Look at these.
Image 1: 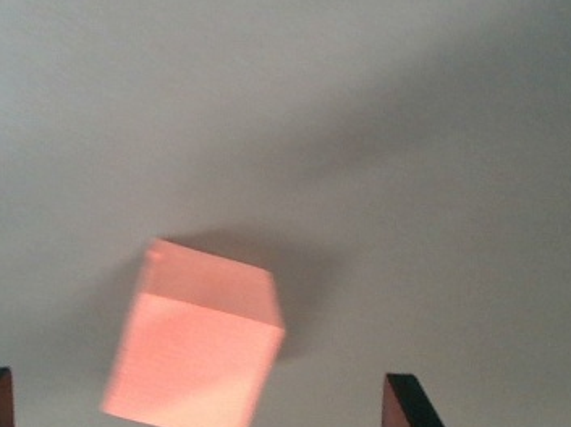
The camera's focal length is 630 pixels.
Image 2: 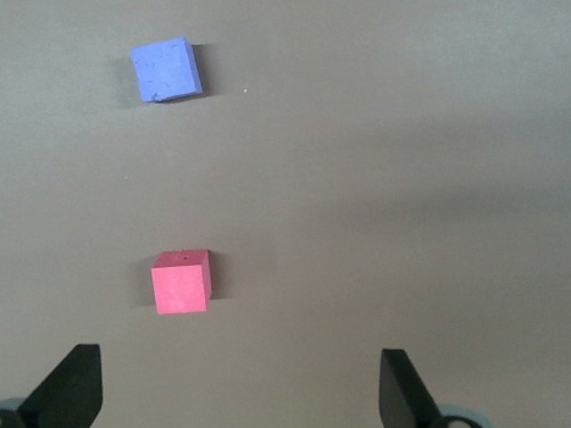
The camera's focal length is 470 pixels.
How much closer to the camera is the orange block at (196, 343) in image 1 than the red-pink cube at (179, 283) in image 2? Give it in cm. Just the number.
30.8
